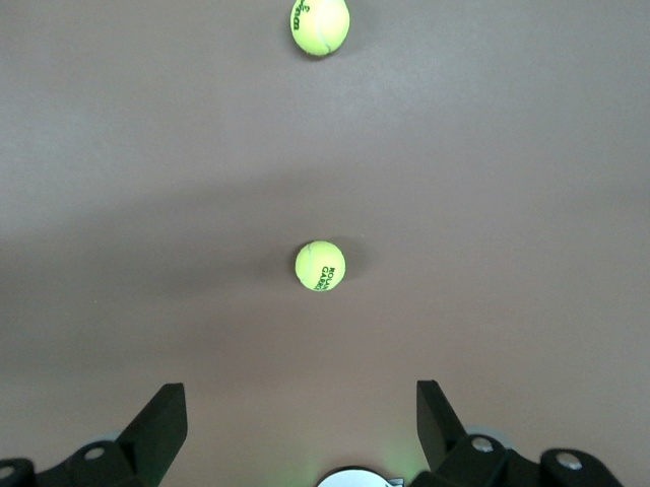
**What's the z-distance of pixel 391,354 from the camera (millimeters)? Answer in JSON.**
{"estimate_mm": 622}

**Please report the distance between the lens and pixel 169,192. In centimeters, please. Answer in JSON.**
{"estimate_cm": 54.1}

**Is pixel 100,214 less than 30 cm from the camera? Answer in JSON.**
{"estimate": false}

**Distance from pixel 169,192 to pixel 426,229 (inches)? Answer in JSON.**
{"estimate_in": 14.3}

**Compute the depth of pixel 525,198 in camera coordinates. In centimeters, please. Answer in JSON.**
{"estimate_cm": 54.9}

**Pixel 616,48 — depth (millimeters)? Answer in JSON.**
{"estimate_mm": 492}

